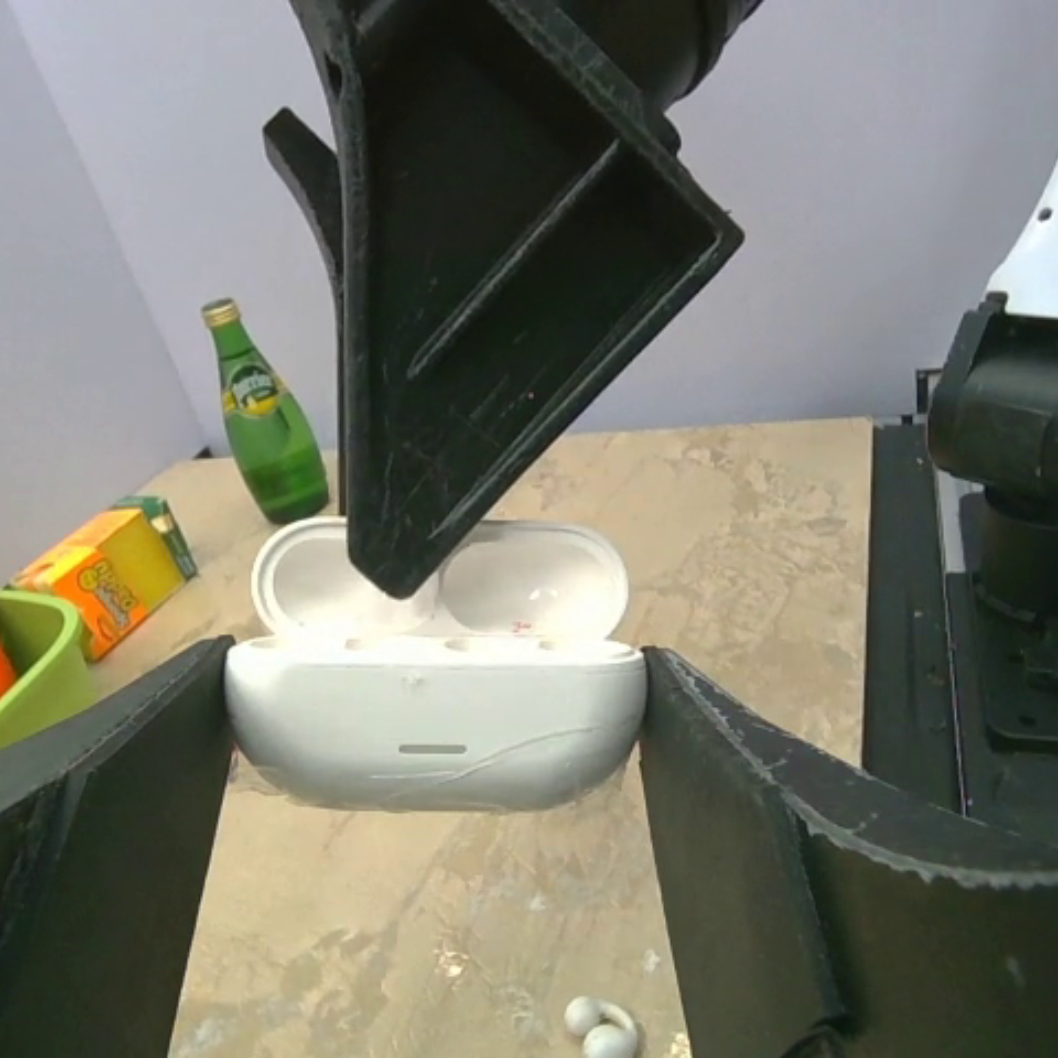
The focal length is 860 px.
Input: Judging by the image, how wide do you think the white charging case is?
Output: 1.5 in
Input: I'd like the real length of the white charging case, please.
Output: 2.5 in
